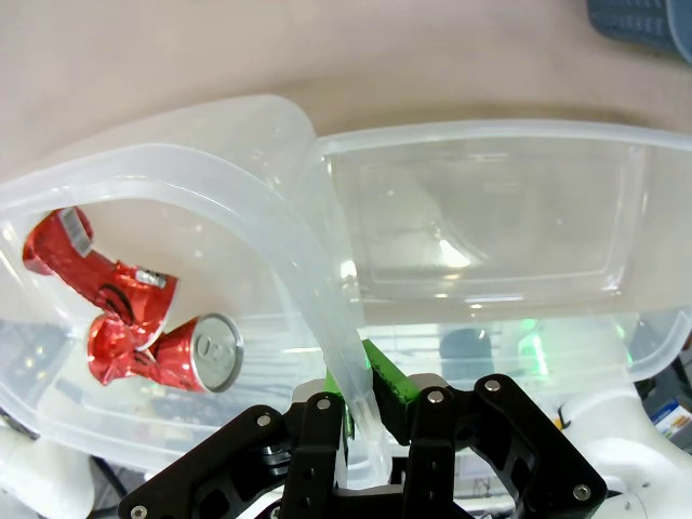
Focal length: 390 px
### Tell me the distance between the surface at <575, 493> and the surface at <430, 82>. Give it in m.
Approximately 0.273 m

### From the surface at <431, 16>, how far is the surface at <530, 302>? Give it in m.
Approximately 0.272 m

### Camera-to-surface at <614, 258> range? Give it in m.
Approximately 0.317 m

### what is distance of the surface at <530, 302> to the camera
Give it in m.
Approximately 0.356 m

